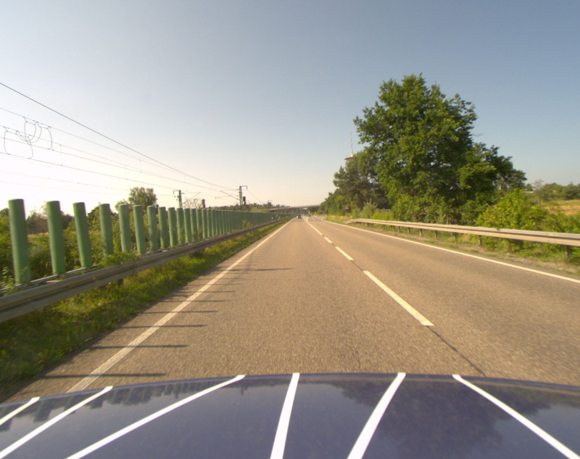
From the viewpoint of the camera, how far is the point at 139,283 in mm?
7664

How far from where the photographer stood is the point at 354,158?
159 ft

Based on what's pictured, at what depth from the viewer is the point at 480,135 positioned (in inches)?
847

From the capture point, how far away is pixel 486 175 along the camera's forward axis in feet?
67.5

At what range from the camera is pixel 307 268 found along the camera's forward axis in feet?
31.3

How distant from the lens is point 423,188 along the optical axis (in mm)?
21053

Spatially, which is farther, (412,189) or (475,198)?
(412,189)

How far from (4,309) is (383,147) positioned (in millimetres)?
22835

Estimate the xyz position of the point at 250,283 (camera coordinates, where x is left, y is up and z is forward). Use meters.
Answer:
(0.99, -1.32, 7.85)

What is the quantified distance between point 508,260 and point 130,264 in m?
10.6

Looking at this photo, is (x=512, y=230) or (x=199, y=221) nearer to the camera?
(x=512, y=230)

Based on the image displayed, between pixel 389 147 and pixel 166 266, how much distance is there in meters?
18.2

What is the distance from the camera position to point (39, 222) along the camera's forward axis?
5.02 m

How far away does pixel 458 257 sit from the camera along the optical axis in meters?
10.4

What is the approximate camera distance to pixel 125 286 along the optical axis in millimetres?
7222

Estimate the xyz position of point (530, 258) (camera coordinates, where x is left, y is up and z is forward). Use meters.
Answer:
(-7.23, -0.86, 9.30)

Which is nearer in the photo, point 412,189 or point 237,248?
point 237,248

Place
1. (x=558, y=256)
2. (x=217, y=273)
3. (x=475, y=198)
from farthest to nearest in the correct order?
1. (x=475, y=198)
2. (x=558, y=256)
3. (x=217, y=273)

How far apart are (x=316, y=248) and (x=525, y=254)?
7.88 metres

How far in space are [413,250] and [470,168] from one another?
10458 millimetres

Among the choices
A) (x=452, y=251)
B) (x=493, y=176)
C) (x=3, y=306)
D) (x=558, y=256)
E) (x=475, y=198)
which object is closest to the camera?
(x=3, y=306)

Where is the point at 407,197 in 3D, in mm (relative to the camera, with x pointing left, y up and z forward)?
(-9757, 2698, 25787)

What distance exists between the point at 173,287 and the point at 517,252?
10.4 metres
